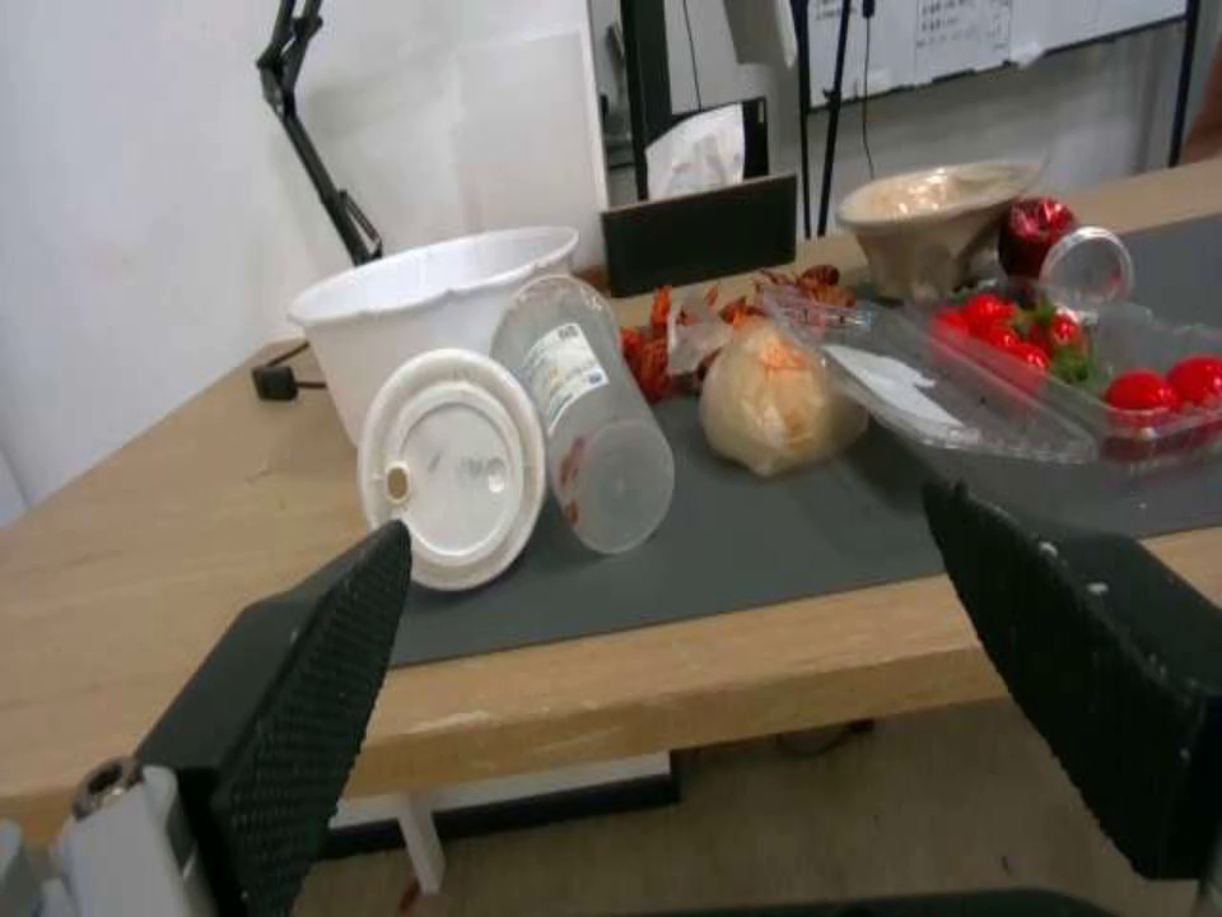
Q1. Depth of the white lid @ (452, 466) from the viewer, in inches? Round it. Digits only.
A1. 11

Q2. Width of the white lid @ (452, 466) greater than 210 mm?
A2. nope

